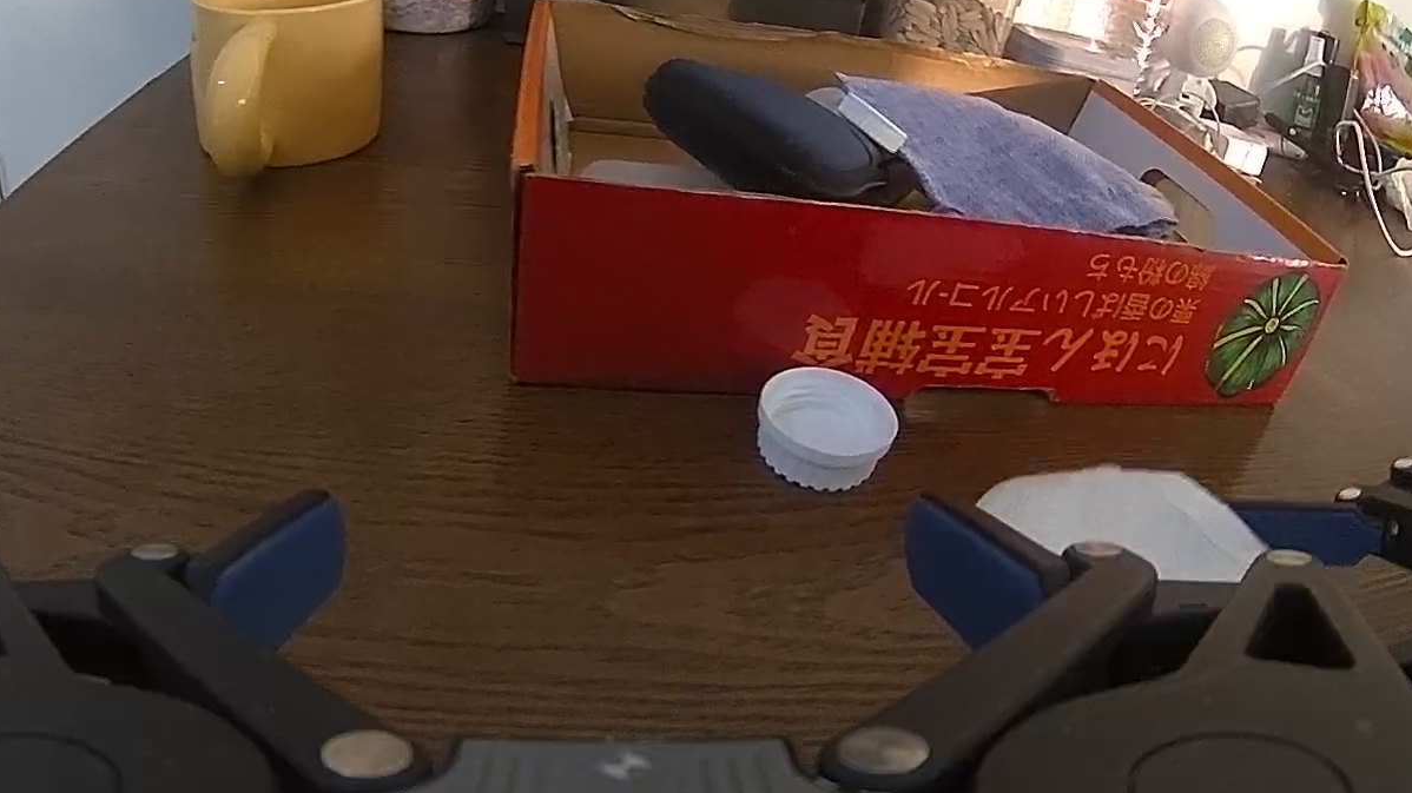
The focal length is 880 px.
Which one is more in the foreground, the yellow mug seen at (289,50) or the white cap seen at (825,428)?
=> Pretty sure it's the white cap.
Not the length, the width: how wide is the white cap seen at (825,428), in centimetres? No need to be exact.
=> About 4 centimetres.
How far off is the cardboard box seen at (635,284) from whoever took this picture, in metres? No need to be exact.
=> Its depth is about 0.25 metres.
